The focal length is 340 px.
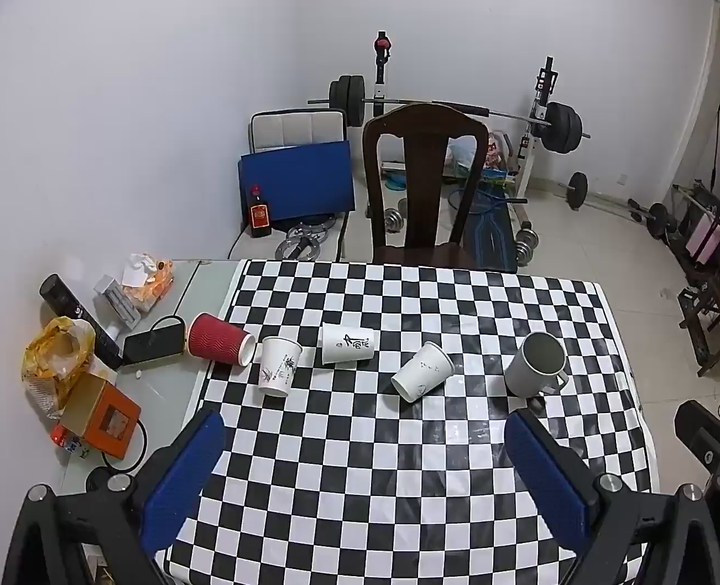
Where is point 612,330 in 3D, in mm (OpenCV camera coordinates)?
(567, 79, 604)

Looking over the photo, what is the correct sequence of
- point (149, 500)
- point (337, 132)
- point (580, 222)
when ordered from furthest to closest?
point (580, 222) → point (337, 132) → point (149, 500)

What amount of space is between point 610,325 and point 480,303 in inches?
13.00

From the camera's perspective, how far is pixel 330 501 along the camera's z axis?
16.83 inches

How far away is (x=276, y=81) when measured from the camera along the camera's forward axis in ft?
4.563

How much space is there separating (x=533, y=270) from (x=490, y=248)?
1.038 ft

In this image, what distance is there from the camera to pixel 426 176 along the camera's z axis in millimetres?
1065

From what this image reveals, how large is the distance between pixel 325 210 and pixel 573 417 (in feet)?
3.693

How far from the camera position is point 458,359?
582 millimetres

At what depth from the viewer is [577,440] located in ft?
1.503

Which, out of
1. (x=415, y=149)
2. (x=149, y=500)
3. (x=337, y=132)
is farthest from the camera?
(x=337, y=132)

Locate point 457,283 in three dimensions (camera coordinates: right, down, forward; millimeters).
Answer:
(206, -19, 699)

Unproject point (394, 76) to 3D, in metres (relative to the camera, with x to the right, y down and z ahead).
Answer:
(0.209, -1.360, 1.814)

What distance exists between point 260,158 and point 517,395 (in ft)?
3.838

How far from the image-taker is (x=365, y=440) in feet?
1.609

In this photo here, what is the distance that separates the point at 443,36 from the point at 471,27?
18.9cm

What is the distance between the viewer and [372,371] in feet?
1.875

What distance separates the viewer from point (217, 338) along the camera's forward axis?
0.542 metres

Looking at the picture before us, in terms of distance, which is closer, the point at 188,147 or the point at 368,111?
the point at 188,147

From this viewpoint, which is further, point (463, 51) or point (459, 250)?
point (463, 51)

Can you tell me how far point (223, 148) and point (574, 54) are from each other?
2143 mm

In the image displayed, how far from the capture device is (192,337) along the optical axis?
0.535 metres

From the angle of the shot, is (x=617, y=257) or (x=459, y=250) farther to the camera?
(x=617, y=257)
